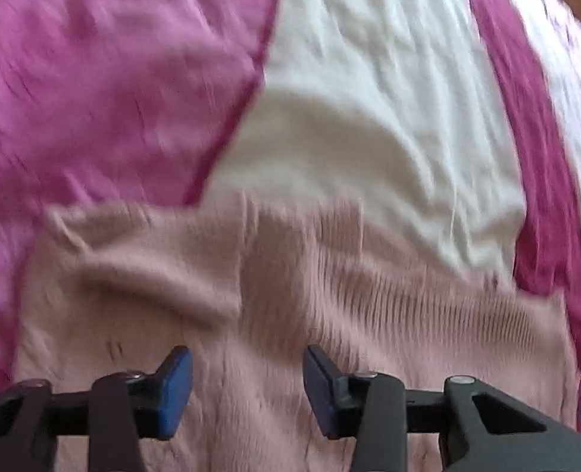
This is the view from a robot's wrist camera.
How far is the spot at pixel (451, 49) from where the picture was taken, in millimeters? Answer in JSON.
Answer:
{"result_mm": 440}
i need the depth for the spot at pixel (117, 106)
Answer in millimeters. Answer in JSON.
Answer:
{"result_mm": 212}
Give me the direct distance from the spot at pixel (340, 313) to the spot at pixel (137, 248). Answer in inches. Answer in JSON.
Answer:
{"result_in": 4.7}
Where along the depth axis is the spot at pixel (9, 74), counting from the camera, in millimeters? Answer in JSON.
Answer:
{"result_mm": 184}
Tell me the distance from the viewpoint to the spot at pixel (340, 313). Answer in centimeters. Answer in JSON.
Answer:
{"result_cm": 25.2}
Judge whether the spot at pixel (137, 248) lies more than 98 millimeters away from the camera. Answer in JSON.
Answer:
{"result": true}
